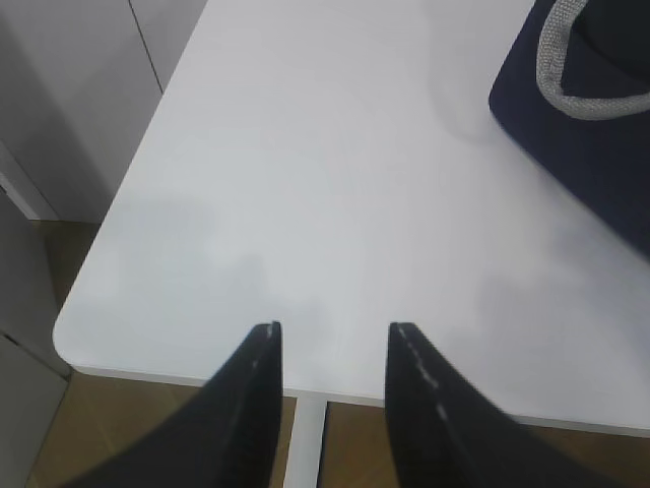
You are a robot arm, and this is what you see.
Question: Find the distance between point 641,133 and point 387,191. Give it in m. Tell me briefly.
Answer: roughly 0.169 meters

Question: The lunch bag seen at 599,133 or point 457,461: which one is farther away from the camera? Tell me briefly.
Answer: The lunch bag seen at 599,133 is deeper.

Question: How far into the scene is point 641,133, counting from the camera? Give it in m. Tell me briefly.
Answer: Around 0.306 meters.

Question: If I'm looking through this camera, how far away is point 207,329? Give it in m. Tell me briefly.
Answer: About 0.326 meters from the camera.

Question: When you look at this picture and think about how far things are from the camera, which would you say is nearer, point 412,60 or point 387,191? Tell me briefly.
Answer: Looks like point 387,191.

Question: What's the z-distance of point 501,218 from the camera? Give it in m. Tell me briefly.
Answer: It's about 0.374 meters away.

